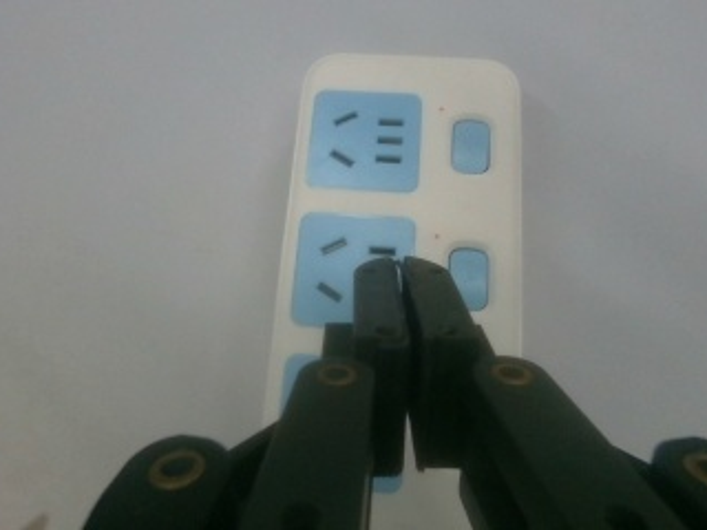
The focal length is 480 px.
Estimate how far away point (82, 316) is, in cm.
17.0
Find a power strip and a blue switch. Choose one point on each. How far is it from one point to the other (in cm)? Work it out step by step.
Power strip: pixel (405, 173), depth ≈ 14.7 cm
Blue switch: pixel (471, 129), depth ≈ 15.1 cm
Gap across the image ≈ 2.6 cm
Depth gap = 15.1 - 14.7 = 0.4 cm
Distance = √(gap across the image² + depth gap²) = √(2.6² + 0.4²) = 2.6 cm
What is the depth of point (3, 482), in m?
0.158
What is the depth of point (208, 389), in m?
0.162
